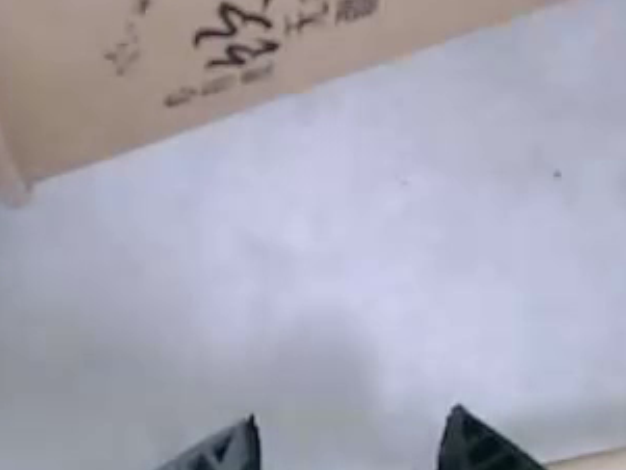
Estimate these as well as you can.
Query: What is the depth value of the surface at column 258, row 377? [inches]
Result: 5.1 inches
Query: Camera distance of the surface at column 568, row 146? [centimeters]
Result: 13.4 centimeters
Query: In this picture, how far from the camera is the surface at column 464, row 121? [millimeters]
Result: 134 millimeters
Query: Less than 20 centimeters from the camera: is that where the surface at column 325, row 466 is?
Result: yes
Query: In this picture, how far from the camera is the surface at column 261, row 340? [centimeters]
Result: 12.9 centimeters
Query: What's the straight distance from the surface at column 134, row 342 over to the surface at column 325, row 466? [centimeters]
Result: 3.1 centimeters
